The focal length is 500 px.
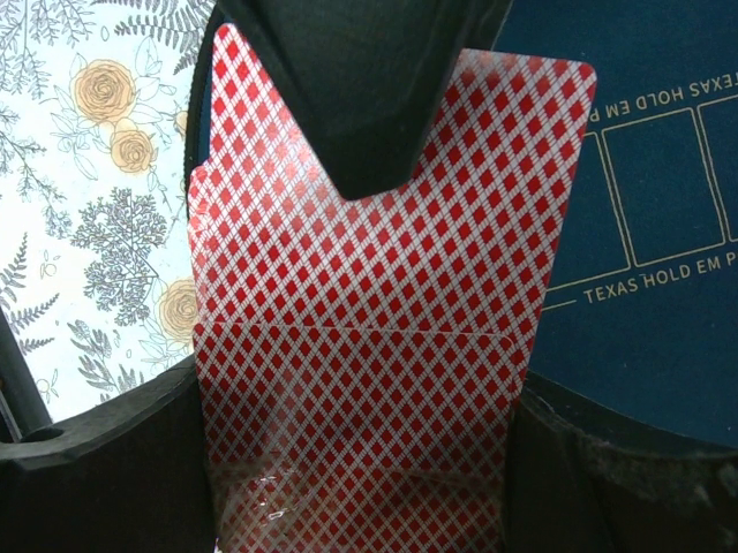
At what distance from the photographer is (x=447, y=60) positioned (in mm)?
67

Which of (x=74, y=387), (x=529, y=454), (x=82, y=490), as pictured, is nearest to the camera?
(x=82, y=490)

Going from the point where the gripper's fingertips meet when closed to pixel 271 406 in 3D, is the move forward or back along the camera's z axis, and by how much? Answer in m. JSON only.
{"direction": "back", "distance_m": 0.048}

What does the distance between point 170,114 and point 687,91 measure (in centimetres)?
32.5

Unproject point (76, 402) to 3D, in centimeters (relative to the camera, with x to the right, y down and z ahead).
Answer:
(-18.5, 8.0, 30.6)

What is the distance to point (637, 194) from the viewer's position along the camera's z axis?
31.7 centimetres

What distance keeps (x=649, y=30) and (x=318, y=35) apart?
1.086 ft

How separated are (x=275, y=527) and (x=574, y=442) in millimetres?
68

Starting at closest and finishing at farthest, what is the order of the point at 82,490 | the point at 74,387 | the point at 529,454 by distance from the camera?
the point at 82,490 → the point at 529,454 → the point at 74,387

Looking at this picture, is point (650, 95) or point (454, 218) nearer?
point (454, 218)

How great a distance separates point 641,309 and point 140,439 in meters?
0.318

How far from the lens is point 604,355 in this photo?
1.039 ft

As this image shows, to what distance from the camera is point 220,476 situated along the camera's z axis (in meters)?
0.106

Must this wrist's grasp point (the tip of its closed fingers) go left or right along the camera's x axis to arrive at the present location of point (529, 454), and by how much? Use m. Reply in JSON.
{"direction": "right", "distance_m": 0.034}

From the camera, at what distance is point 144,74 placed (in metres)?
0.306

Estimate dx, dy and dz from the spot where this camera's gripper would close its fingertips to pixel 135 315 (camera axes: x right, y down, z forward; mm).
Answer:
(-141, 4, 158)

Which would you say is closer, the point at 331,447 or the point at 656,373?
the point at 331,447

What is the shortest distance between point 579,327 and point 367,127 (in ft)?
0.920

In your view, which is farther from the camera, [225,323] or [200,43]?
[200,43]

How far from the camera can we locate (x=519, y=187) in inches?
3.48

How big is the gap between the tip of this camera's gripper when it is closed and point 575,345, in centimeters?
21.6

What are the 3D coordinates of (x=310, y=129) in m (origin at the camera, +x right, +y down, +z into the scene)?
(-0.009, -0.023, 0.077)

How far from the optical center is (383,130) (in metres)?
0.074

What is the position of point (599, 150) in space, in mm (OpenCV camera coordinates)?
(143, -79, 316)

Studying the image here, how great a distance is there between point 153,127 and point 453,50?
28.8 centimetres

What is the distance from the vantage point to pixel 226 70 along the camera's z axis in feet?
0.283

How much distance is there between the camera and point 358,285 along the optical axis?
0.310 ft
